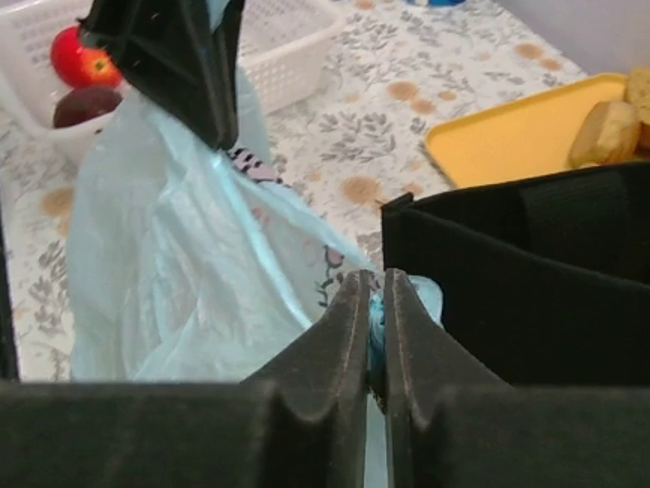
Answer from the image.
Q: Quick one: depth of point (497, 148)?
(A) 11 inches
(B) 25 inches
(C) 121 inches
(D) 55 inches
A: B
Q: please estimate depth for point (192, 334)
(A) 11 inches
(B) 6 inches
A: A
Q: How far away from the viewer does point (497, 343) sit?
(A) 8 inches
(B) 62 inches
(C) 32 inches
(D) 16 inches
A: A
Q: Report the depth value at point (400, 175).
(A) 16 inches
(B) 24 inches
(C) 7 inches
(D) 11 inches
A: B
